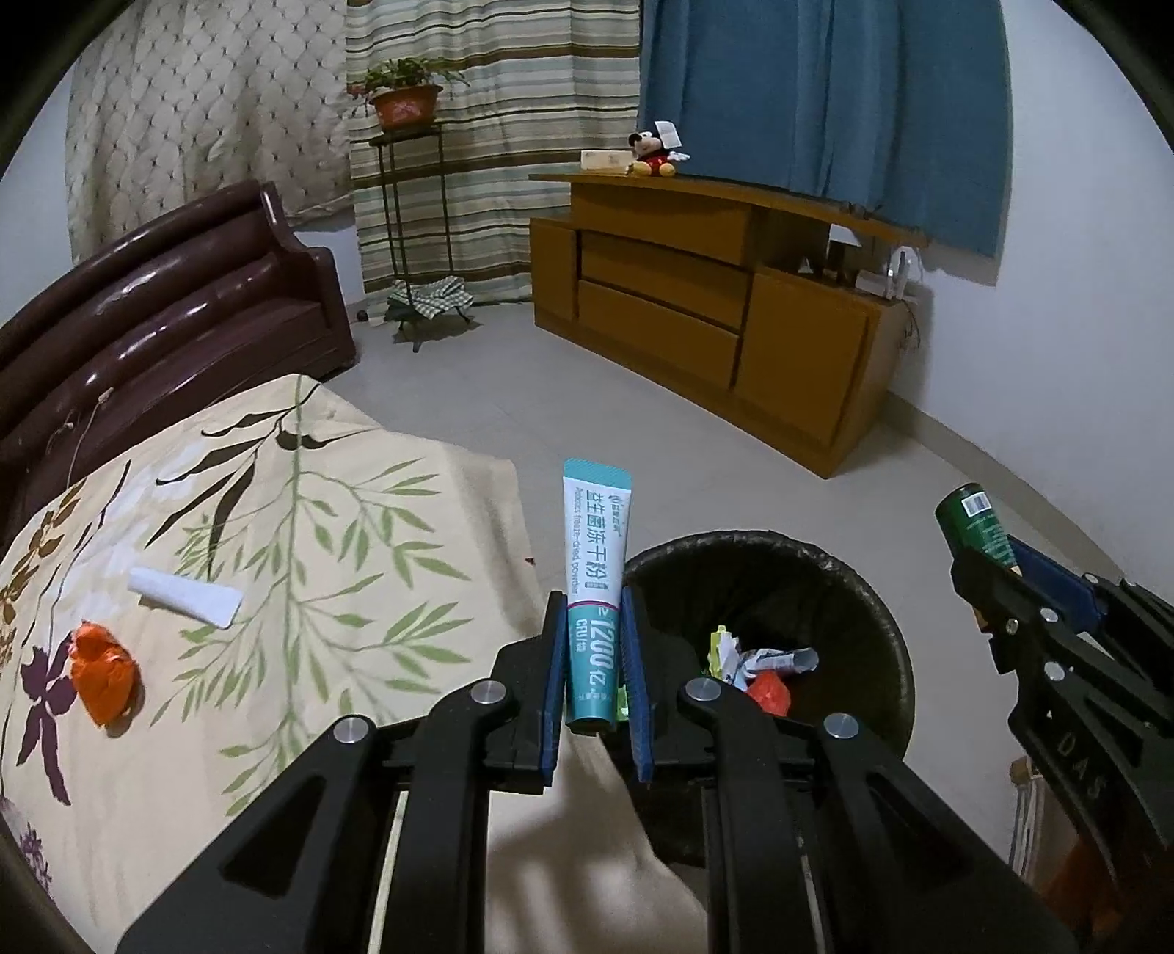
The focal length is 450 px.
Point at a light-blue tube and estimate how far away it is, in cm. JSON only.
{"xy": [596, 492], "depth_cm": 14.4}
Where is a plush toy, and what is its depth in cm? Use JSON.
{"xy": [654, 150], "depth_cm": 113.9}
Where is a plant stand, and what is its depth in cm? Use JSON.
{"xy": [401, 312], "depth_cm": 170.5}
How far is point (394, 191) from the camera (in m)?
1.465
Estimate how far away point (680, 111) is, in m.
1.239
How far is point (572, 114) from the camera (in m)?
1.446
